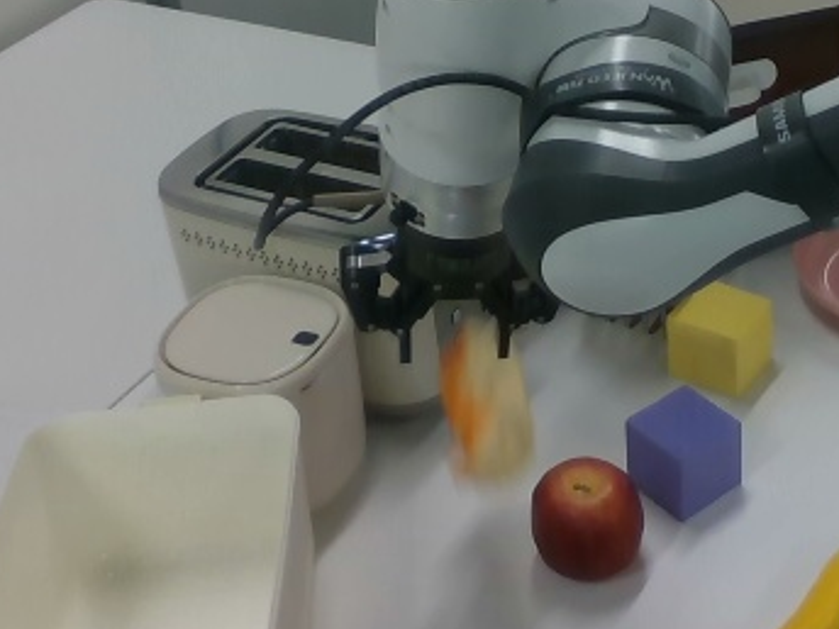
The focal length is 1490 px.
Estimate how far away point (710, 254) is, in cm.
65.7
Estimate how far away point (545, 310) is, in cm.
92.3
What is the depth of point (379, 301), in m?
0.926
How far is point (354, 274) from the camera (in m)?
0.878
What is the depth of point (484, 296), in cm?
89.4
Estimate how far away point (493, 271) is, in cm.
84.9
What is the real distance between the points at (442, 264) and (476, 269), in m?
0.020
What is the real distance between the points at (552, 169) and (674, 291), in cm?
7.9
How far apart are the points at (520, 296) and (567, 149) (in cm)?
28.5
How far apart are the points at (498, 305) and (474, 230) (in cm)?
11.9
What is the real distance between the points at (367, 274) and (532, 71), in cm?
22.3
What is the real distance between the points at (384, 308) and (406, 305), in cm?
2.4
